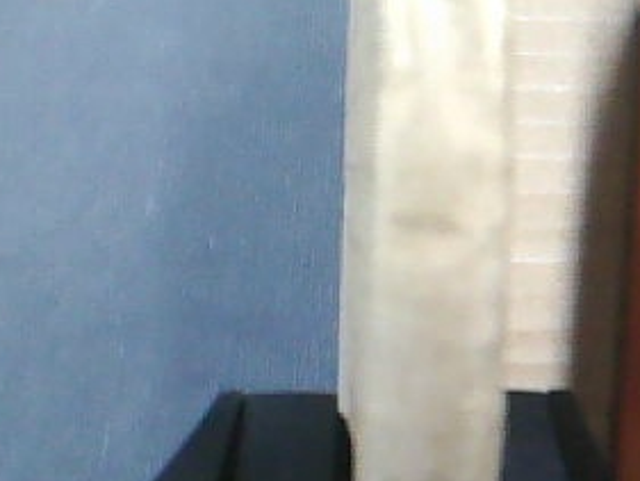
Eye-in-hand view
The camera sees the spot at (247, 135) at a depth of 58.2 centimeters.
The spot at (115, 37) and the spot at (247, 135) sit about 10.0 centimeters from each other.
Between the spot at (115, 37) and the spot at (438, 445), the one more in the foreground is the spot at (438, 445).
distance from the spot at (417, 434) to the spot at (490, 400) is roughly 0.6 centimeters
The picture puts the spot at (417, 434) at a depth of 8.6 centimeters.
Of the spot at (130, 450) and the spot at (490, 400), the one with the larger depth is the spot at (130, 450).
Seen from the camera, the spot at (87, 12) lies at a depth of 62.6 centimeters.
